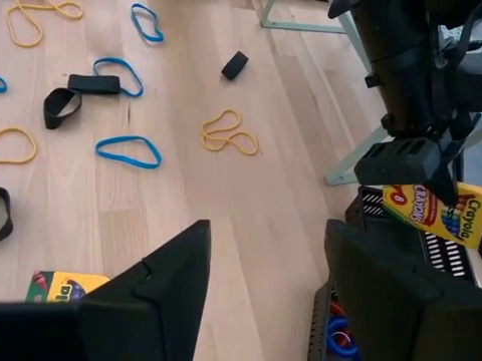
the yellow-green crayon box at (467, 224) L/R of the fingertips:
right
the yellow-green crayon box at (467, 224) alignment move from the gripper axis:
20.3 centimeters to the right; 9.2 centimeters down
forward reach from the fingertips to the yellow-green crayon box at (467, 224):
17.8 centimeters
